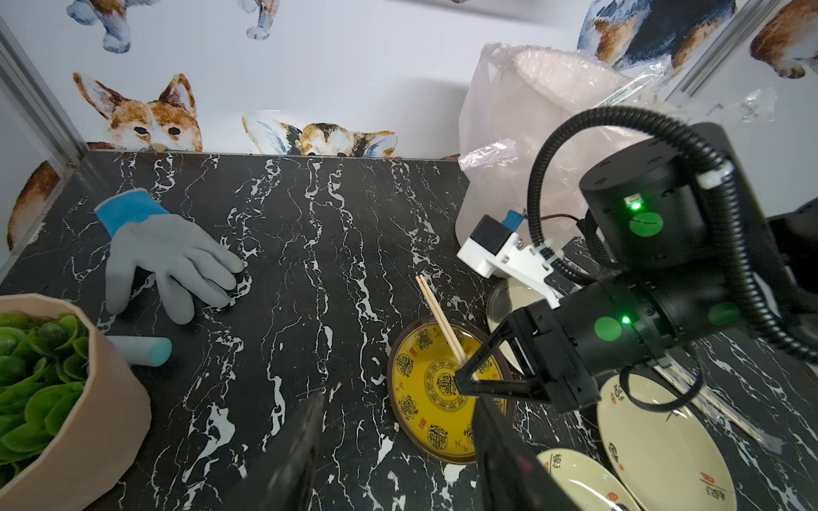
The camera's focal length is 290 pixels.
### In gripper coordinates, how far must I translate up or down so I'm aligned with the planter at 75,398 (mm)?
down 76

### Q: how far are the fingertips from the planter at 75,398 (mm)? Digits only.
232

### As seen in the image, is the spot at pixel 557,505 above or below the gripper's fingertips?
below

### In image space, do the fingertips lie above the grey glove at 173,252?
no

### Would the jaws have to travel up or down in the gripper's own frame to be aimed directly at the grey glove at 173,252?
down

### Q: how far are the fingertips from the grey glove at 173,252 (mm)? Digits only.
375

